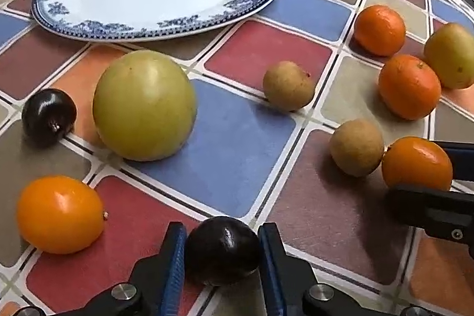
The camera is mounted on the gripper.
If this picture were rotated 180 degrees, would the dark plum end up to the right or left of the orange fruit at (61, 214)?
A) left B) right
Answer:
A) left
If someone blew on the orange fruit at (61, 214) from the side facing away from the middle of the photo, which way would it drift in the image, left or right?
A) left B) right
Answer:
B) right
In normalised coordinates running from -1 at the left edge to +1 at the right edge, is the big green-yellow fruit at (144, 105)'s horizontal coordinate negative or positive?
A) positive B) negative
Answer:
B) negative
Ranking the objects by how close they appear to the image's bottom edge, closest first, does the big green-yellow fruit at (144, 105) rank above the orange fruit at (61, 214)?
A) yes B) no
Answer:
B) no
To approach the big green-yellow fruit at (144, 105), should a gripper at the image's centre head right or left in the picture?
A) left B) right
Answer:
A) left
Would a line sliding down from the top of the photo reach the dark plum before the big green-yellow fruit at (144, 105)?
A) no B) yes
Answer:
A) no
